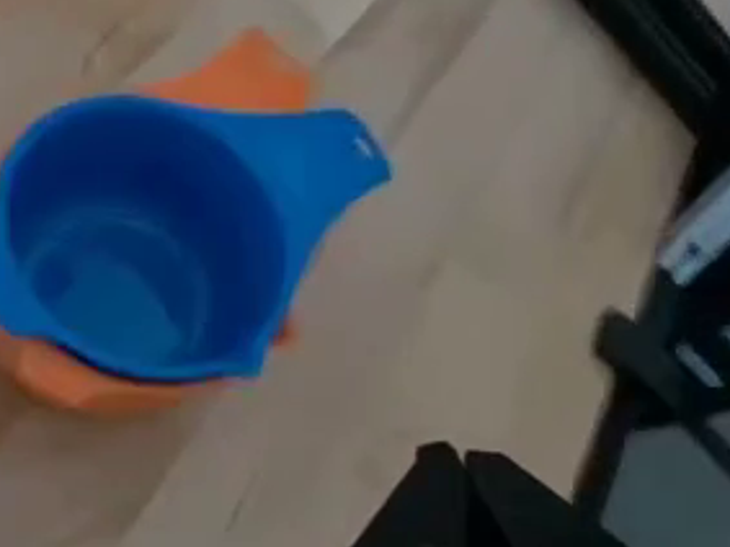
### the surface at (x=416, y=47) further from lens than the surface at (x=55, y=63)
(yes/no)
Yes.

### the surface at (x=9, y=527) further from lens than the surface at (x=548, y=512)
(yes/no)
Yes.

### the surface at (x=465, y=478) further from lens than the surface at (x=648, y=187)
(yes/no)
No.

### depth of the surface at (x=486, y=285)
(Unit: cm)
37 cm.

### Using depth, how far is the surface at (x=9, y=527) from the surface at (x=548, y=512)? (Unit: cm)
20 cm.

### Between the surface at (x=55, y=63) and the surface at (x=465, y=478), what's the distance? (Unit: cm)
25 cm.

